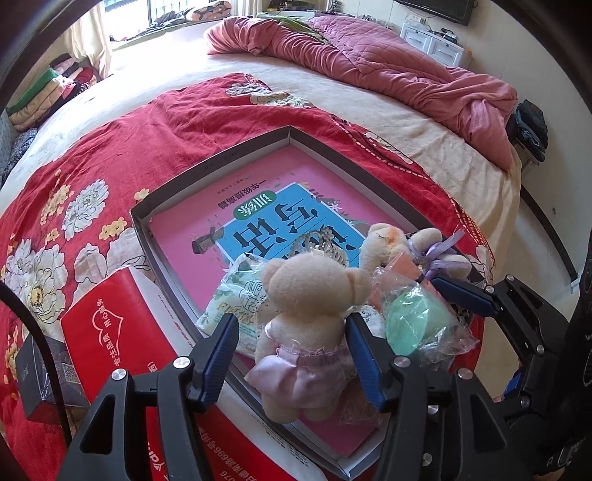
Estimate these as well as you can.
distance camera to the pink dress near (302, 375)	4.3 inches
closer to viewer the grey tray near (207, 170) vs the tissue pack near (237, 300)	the tissue pack
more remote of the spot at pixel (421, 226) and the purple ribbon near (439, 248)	the spot at pixel (421, 226)
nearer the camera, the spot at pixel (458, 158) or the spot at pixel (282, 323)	the spot at pixel (282, 323)
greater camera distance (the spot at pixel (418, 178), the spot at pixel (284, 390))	the spot at pixel (418, 178)
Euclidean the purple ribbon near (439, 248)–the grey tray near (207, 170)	9.6 inches
